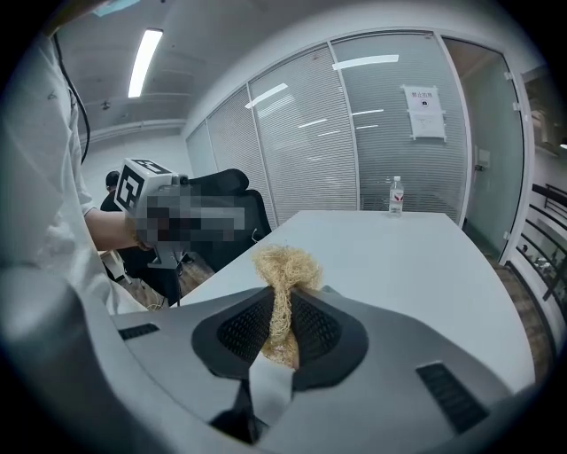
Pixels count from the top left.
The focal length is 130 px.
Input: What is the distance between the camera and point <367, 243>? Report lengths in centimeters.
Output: approx. 43.6 cm
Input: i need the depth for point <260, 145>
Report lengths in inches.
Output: approx. 57.8 in
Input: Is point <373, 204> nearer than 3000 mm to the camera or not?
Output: yes
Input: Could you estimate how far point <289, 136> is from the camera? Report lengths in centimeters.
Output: approx. 125.2 cm
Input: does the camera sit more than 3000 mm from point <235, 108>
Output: no
